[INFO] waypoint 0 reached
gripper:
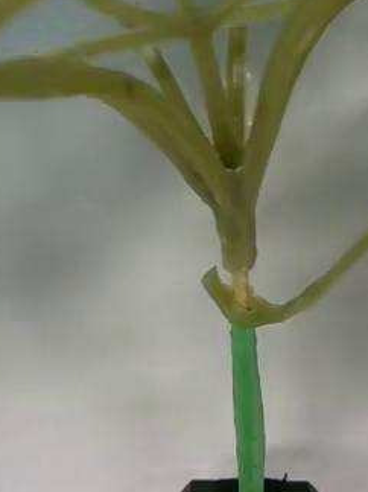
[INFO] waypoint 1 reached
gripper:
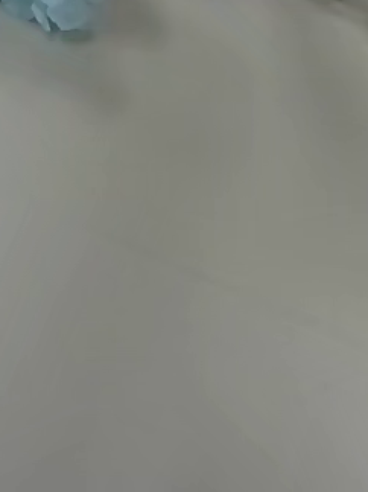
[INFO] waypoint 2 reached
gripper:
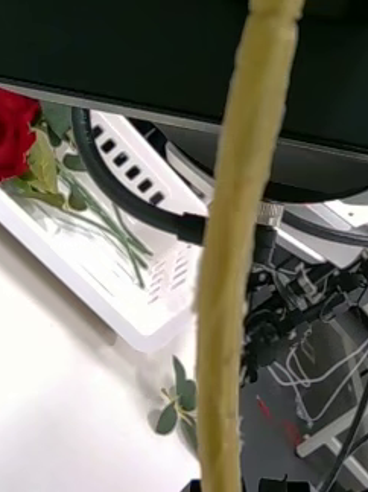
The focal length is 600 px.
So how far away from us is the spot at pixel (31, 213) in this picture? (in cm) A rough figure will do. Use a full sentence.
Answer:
Judging by eye, the spot at pixel (31, 213) is 69 centimeters from the camera.
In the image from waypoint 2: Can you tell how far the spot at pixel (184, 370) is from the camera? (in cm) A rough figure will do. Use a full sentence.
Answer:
Relative to the camera, the spot at pixel (184, 370) sits at a depth of 72 centimeters.
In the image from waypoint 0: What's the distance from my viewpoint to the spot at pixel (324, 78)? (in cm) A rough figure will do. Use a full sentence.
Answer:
Looking through the camera, the spot at pixel (324, 78) is about 10 centimeters away.
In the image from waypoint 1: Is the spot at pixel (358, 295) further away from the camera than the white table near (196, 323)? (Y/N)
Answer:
Y
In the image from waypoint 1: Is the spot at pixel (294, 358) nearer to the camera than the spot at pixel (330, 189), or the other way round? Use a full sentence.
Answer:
Between the spot at pixel (330, 189) and the spot at pixel (294, 358), the one more in the foreground is the spot at pixel (294, 358).
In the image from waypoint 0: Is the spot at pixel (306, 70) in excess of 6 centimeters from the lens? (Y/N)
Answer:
Y
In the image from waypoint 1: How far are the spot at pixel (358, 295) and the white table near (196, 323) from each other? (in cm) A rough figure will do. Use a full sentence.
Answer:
The spot at pixel (358, 295) and the white table near (196, 323) sit about 15 centimeters from each other.
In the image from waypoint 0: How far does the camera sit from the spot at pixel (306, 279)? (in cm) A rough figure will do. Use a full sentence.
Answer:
The camera sees the spot at pixel (306, 279) at a depth of 11 centimeters.
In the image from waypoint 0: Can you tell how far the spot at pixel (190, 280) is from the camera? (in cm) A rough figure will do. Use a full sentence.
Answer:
Judging by eye, the spot at pixel (190, 280) is 11 centimeters from the camera.
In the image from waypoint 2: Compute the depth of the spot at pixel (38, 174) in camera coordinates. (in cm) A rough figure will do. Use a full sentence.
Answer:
In camera coordinates, the spot at pixel (38, 174) has a depth of 67 centimeters.
